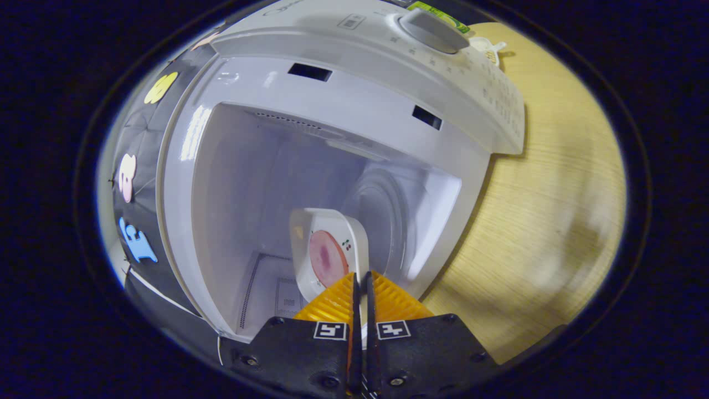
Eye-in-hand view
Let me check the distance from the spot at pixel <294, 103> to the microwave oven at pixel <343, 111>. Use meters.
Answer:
Roughly 0.027 m in a straight line.
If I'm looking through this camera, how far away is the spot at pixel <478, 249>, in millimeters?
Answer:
Roughly 132 mm from the viewpoint.
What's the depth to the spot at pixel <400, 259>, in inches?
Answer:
The camera is 6.8 in from the spot at pixel <400, 259>.
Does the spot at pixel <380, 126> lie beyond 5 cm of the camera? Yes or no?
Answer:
yes
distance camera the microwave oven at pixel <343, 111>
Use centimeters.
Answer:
8.3 cm from the camera.
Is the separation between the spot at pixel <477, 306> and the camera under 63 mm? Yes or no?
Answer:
no
